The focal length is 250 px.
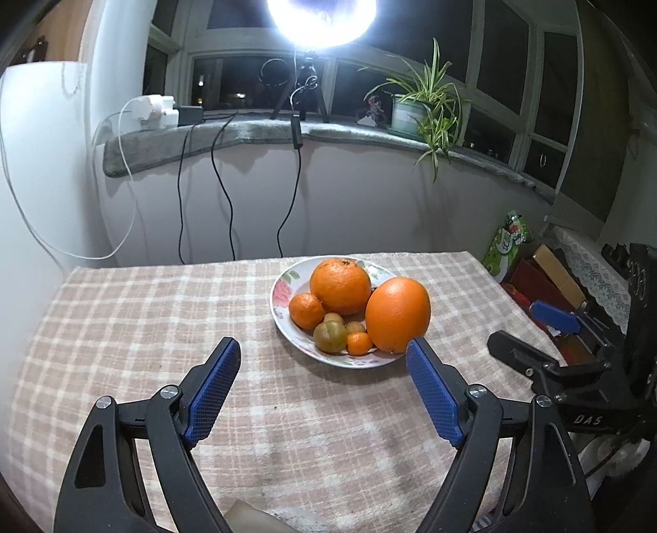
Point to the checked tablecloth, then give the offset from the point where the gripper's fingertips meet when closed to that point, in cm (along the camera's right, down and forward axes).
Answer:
[143, 311], offset (-23.5, 1.6, 13.7)

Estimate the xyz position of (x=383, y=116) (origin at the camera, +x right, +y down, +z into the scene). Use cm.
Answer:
(29.9, -78.2, 106.6)

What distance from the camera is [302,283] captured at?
32.7 centimetres

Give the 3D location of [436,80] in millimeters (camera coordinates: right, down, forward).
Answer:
(297, -505, 472)

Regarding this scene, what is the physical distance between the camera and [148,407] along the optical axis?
6.0 centimetres

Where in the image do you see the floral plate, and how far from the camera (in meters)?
(283,287), 0.305 meters

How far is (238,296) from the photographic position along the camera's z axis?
32.0 cm

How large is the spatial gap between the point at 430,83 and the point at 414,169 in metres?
0.270

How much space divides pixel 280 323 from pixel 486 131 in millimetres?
1899

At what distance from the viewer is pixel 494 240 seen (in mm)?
771

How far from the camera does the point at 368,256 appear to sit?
1.437 ft

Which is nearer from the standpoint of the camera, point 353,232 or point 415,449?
point 415,449

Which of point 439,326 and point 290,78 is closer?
point 439,326

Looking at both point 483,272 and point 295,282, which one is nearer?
point 295,282

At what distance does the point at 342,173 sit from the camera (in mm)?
522

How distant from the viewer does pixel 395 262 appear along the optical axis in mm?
434

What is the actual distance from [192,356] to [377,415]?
0.201 metres

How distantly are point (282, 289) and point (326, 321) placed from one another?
0.229 ft

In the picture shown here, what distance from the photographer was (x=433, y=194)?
1.996 ft
